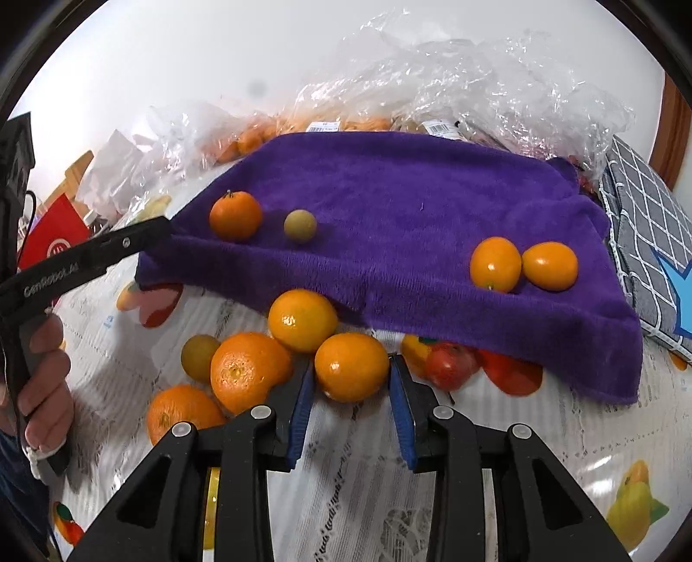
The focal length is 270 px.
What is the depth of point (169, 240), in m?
0.162
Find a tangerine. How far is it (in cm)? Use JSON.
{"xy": [236, 215], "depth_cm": 17.9}
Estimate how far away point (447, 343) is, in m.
0.132
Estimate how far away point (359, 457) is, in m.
0.103
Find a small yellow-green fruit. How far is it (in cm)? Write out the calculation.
Pixel: (299, 225)
Edges: (295, 240), (306, 210)
Size in pixels = sqrt((306 - 295)**2 + (240 - 210)**2) = 32 px
Real size ~ 2.2 cm
Distance = focal length * real size / size in pixels = 270 * 2.2 / 32 = 18.6 cm
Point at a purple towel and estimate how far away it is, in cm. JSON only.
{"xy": [389, 190], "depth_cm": 22.7}
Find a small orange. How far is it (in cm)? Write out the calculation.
Pixel: (351, 366)
Edges: (315, 373), (388, 361)
Size in pixels = sqrt((388 - 315)**2 + (373 - 361)**2) = 74 px
Real size ~ 3.1 cm
Distance = focal length * real size / size in pixels = 270 * 3.1 / 74 = 11.3 cm
